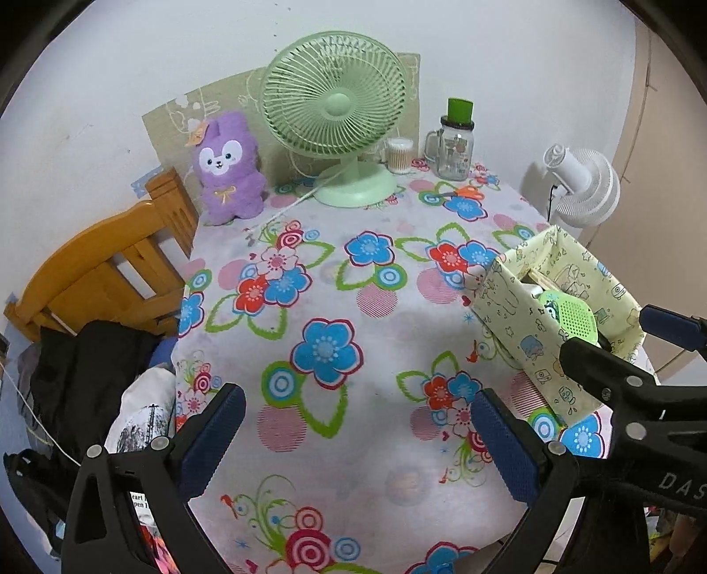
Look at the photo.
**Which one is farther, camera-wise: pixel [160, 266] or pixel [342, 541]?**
pixel [160, 266]

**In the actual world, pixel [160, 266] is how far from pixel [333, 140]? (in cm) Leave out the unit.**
55.1

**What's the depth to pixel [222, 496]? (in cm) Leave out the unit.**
22.5

